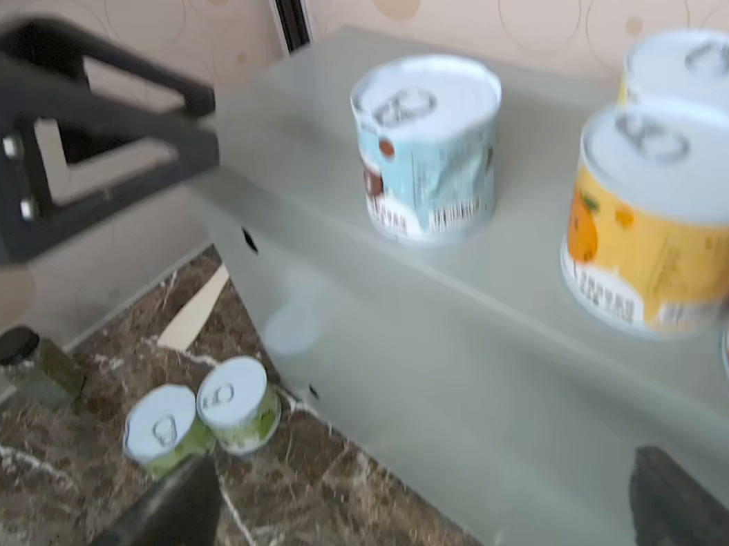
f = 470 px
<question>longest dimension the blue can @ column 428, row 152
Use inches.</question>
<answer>approx. 3.8 in</answer>
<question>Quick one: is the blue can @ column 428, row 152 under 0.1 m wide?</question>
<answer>yes</answer>
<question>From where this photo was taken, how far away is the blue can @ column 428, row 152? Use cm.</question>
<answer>approx. 20.8 cm</answer>
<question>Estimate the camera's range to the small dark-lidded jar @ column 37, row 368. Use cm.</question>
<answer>approx. 53.5 cm</answer>
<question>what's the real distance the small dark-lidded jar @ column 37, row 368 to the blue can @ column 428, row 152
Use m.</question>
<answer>approx. 0.586 m</answer>
